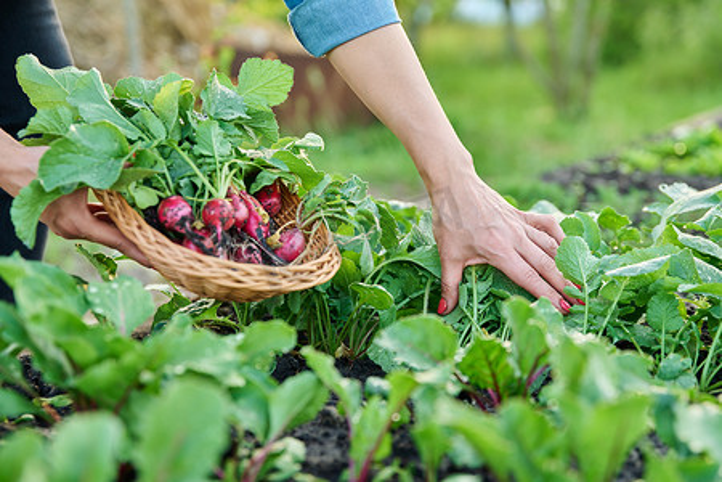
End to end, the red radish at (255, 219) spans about 5 cm.
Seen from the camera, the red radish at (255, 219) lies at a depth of 116 cm.
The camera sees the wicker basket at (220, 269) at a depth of 106 cm.
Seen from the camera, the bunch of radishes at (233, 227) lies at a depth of 115 cm.
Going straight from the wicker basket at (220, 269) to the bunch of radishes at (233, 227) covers 10 cm.
